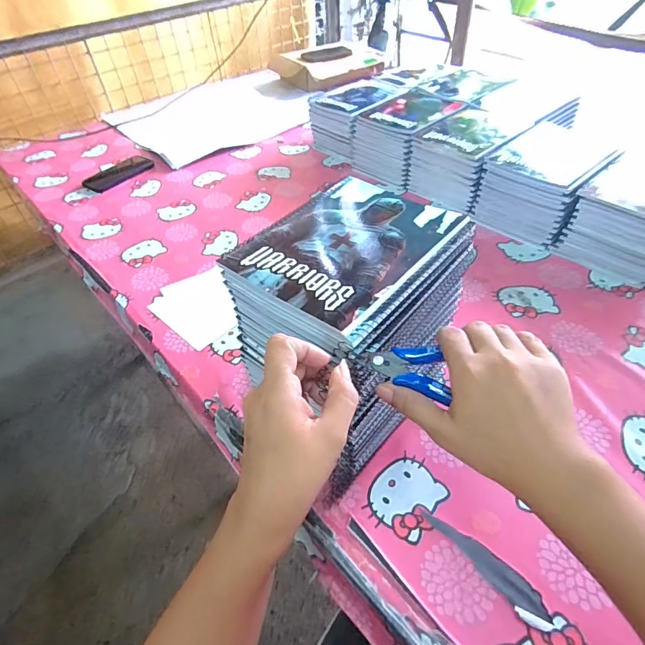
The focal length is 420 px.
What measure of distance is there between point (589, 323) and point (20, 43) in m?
1.560

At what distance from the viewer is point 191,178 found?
995 millimetres

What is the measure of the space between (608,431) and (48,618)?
5.050ft

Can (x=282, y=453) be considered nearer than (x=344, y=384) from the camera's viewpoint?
Yes

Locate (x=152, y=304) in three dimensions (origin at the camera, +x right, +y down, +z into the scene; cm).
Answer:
(-28.2, -3.0, 69.6)

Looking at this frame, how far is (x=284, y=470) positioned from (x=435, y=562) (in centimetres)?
24.6

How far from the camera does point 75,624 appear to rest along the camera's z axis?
1.234 meters

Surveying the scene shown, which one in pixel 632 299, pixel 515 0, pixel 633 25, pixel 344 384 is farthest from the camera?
pixel 515 0

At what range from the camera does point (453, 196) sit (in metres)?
0.832

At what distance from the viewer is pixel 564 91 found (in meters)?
1.756

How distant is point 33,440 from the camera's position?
159.4 cm

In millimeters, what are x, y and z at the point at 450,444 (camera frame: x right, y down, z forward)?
(83, 79, 273)

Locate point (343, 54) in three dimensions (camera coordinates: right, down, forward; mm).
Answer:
(73, -924, 1448)

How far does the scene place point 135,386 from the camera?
1645mm

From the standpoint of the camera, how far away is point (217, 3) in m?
1.473

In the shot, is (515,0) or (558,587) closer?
(558,587)

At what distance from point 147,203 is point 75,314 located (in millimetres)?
868

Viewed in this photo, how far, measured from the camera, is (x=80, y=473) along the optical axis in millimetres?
1454

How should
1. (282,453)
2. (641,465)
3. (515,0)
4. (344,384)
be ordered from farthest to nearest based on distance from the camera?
(515,0) → (641,465) → (344,384) → (282,453)

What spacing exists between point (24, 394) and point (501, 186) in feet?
5.758

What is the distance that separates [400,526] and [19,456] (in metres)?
1.672

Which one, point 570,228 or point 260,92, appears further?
point 260,92

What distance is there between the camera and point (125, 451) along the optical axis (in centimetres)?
147.0
